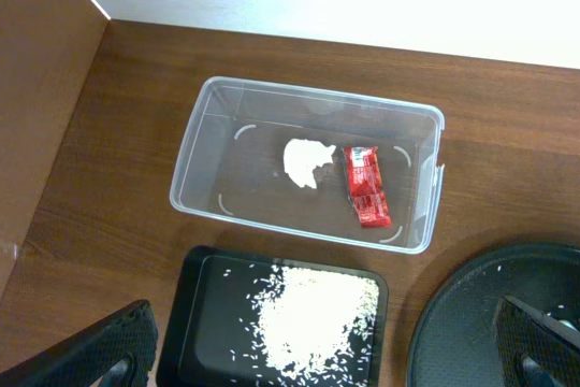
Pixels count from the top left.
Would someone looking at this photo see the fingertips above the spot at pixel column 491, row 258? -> No.
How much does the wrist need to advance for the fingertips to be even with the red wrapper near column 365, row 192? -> 377 mm.
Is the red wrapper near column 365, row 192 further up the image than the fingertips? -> Yes.
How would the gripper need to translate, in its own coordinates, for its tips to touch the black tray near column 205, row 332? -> Travel 166 mm left, 304 mm down and 268 mm forward.
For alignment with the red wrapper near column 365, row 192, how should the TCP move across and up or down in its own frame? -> Aligning the claw with the red wrapper near column 365, row 192 in the tool frame takes 53 mm right and 146 mm down.
